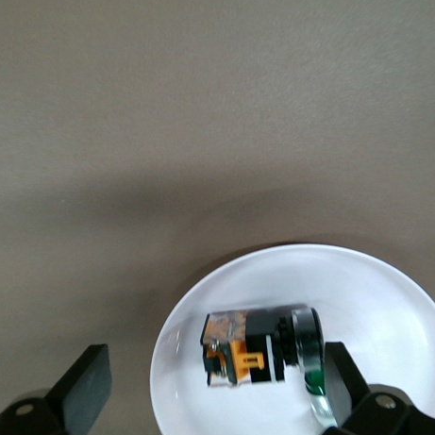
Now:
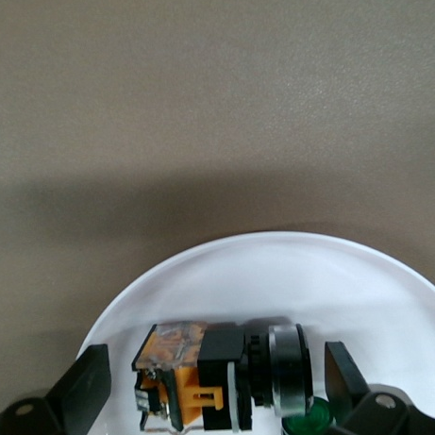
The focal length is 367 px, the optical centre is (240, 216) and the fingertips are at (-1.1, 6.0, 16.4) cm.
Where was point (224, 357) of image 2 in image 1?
[263, 332]
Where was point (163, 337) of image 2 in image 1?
[216, 322]
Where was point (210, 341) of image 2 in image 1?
[252, 322]
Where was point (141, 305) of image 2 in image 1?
[197, 301]
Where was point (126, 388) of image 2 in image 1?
[190, 360]
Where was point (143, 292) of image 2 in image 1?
[200, 292]
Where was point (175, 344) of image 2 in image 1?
[226, 326]
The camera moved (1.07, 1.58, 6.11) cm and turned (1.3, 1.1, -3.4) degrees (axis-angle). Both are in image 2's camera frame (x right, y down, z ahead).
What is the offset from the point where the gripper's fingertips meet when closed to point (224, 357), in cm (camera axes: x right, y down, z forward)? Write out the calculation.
Match in image 1: (263, 332)
Lens distortion: small
Corrected for the turn = (263, 332) rotated by (-1.3, -1.1, 3.4) degrees = (249, 342)
Shift in x = 249 − 224 = 25 px
Pixels from centre = 249 − 240 = 9 px
Depth = (focal length × move right − pixels from centre × move ahead) / shift = (367 × 1.07 − 9 × 6.11) / 25 = (392.69 − 54.99) / 25 = 337.7 / 25 = 13.5 cm
Right of the camera = (x − centre x) × depth / focal length = (224 − 240) × 13.5 / 367 = -0.6 cm
Down from the camera = (y − centre y) × depth / focal length = (357 − 216) × 13.5 / 367 = 5.2 cm
Offset = (right, down, depth) − fingertips = (-0.6, 5.2, 13.5) − (-1.1, 6.0, 16.4) = (0.5, -0.8, -2.9) cm
Would the fingertips close on that exact spot? maybe
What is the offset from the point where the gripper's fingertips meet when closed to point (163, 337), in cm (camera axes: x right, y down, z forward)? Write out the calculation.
Match in image 1: (216, 322)
Lens distortion: small
Corrected for the turn = (216, 322) rotated by (-1.3, -1.1, 3.4) degrees = (202, 329)
Shift in x = 202 − 163 = 39 px
Pixels from centre = 202 − 240 = -38 px
Depth = (focal length × move right − pixels from centre × move ahead) / shift = (367 × 1.07 − (-38) × 6.11) / 39 = (392.69 − (-232.18)) / 39 = 624.87 / 39 = 16.0 cm
Right of the camera = (x − centre x) × depth / focal length = (163 − 240) × 16.0 / 367 = -3.4 cm
Down from the camera = (y − centre y) × depth / focal length = (337 − 216) × 16.0 / 367 = 5.3 cm
Offset = (right, down, depth) − fingertips = (-3.4, 5.3, 16.0) − (-1.1, 6.0, 16.4) = (-2.3, -0.7, -0.4) cm
Would the fingertips close on that exact spot? maybe
